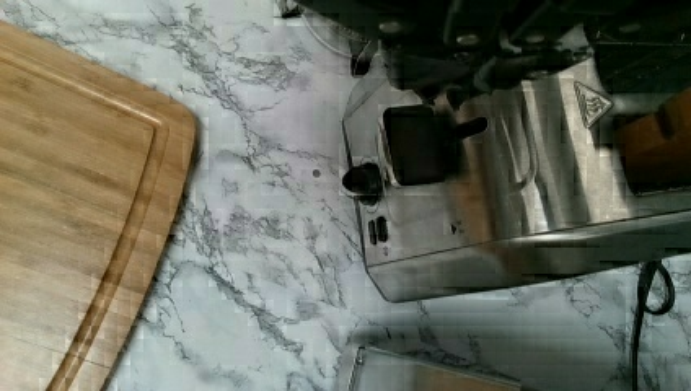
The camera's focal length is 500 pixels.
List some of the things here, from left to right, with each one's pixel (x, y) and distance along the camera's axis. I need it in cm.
1. wooden cutting board: [95, 160]; 31.2 cm
2. stainless steel toaster: [536, 191]; 22.1 cm

